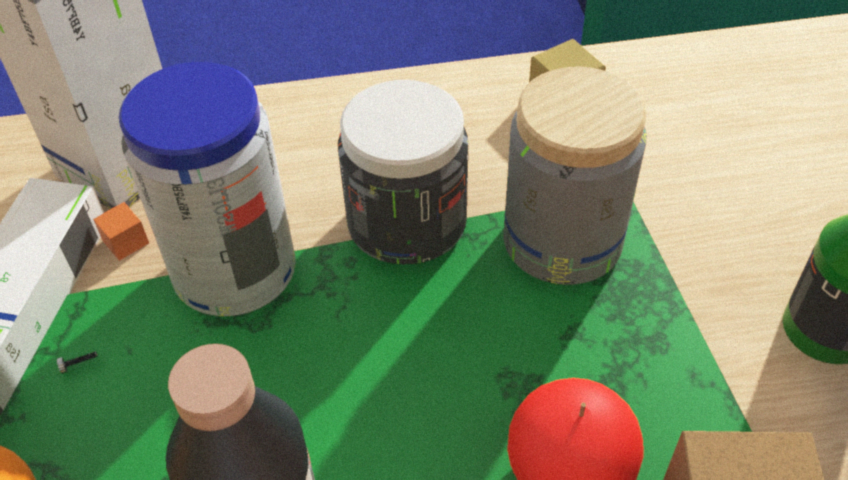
| the block near column 121, row 231–the jar near column 573, row 173 distance | 29.5 centimetres. |
| 3D dist the spot at column 561, row 106 to the spot at column 102, row 210 | 31.8 centimetres. |
| the jar near column 573, row 173 depth estimate | 52.1 centimetres. |
| which farther the block near column 121, row 231 vs the spot at column 256, row 438 | The block near column 121, row 231. |
| the spot at column 366, row 182 distance from viewpoint | 55.7 centimetres. |
| depth at the spot at column 102, row 114 | 59.4 centimetres. |
